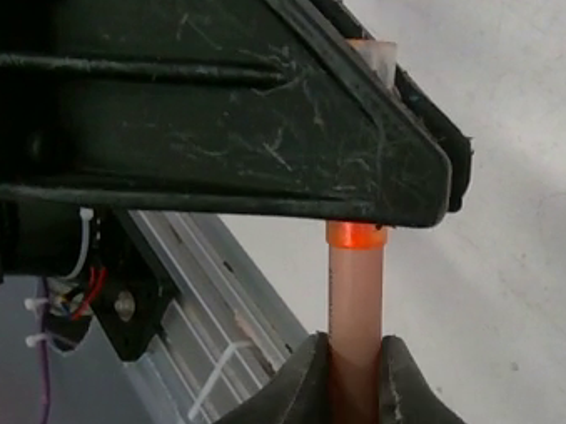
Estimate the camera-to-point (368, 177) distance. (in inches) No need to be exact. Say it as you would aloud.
Four inches
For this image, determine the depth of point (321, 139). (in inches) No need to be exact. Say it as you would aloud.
Five inches
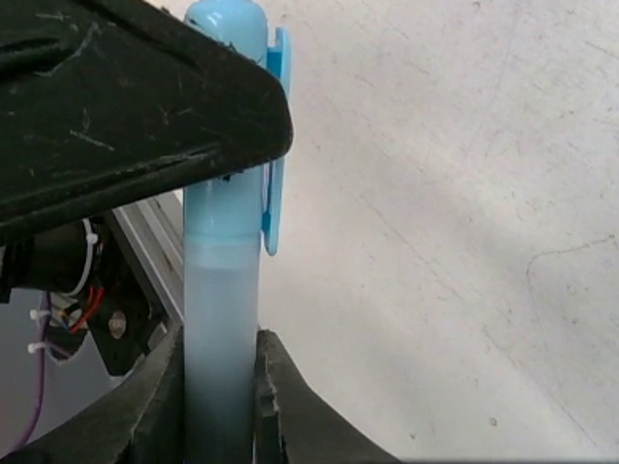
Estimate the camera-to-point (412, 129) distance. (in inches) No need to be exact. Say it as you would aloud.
Twelve inches
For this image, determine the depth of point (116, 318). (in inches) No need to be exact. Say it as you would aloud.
Seventeen inches
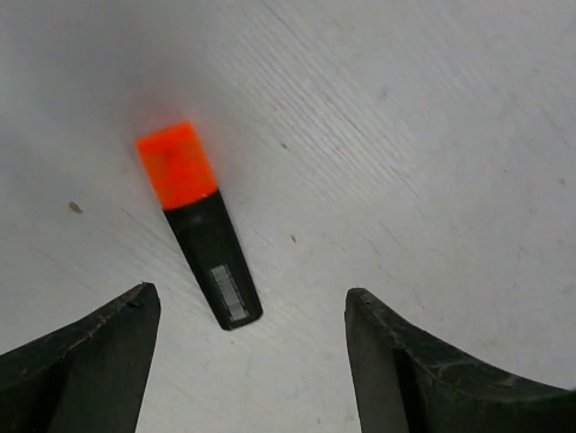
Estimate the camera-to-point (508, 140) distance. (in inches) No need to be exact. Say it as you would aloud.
Nine inches
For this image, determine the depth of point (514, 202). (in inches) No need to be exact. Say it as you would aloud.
Ten inches
